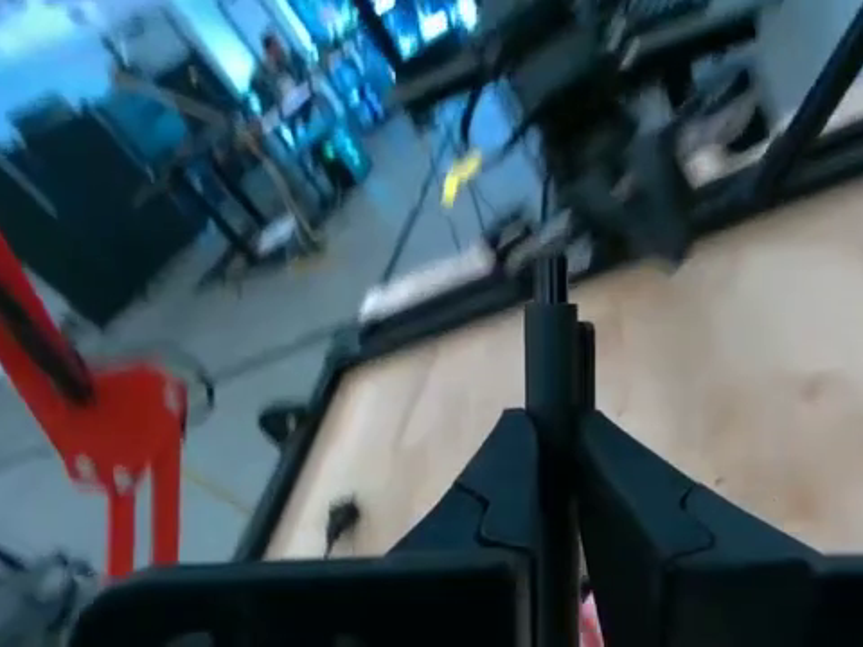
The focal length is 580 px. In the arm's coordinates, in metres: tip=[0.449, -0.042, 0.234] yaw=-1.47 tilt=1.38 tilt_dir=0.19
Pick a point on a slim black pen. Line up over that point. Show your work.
Slim black pen: pixel (549, 360)
Where the gripper would land: (554, 431)
Offset right in the image ≈ 0.005 m
Offset up in the image ≈ 0.001 m
Image right, in the arm's axes = (cos(yaw), sin(yaw)) = (cos(-1.47), sin(-1.47)) = (0.101, -0.995)
Image up, in the arm's axes = (-sin(yaw), cos(yaw)) = (0.995, 0.101)
Move = offset right × image right + offset up × image up = 0.005 × (0.101, -0.995) + 0.001 × (0.995, 0.101) = (0.002, -0.005) m
New position = tip + move = (0.449, -0.042) + (0.002, -0.005) = (0.451, -0.047) m
Distance to move = √(0.002² + (-0.005)²) = 0.005 m
Lined up before the move (within 0.02 m)? 0.005 < 0.02, so yes
